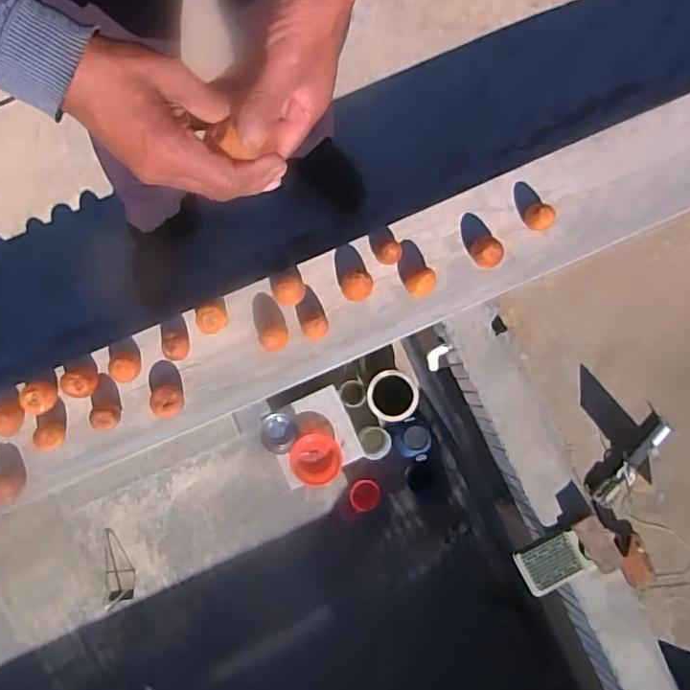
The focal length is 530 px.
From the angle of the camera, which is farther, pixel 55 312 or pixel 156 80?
pixel 55 312

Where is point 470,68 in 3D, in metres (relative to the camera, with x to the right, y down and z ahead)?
(0.315, -0.704, 1.345)

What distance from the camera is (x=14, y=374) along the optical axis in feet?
3.805

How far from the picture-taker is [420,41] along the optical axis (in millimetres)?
1334

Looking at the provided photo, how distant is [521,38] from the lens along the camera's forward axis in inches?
53.82

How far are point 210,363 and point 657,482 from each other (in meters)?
2.414

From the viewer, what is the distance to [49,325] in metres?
1.187

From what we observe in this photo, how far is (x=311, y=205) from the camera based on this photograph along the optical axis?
1290 millimetres

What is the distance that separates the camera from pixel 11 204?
1.228 m

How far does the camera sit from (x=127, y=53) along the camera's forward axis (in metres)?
0.340

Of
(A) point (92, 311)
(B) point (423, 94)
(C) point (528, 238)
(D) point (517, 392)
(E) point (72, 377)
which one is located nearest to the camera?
(E) point (72, 377)

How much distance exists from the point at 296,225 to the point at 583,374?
6.521 ft

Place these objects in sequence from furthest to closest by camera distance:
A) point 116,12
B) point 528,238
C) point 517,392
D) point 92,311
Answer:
1. point 517,392
2. point 92,311
3. point 528,238
4. point 116,12

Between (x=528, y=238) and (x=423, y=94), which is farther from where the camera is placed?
(x=423, y=94)

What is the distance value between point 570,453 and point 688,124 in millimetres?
1898

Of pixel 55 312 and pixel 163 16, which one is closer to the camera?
pixel 163 16

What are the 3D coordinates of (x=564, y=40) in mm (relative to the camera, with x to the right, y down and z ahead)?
(609, -849, 1486)

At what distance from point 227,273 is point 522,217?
0.667m

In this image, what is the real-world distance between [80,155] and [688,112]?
131.6 centimetres

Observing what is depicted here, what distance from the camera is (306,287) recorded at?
93.1cm

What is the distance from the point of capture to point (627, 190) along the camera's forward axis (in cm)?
104.7

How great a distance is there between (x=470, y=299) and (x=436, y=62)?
2.446 feet

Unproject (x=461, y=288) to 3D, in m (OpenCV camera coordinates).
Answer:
(0.205, -0.102, 0.953)
